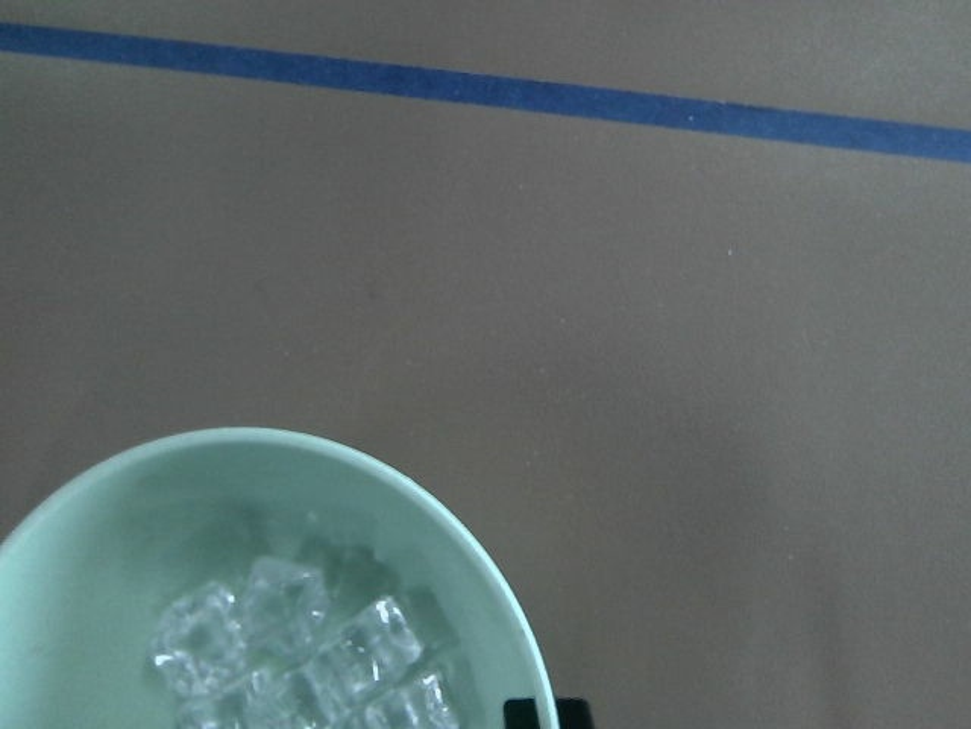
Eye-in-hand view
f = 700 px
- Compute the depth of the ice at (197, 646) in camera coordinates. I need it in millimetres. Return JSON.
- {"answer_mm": 186}
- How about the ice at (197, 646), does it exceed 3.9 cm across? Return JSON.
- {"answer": false}
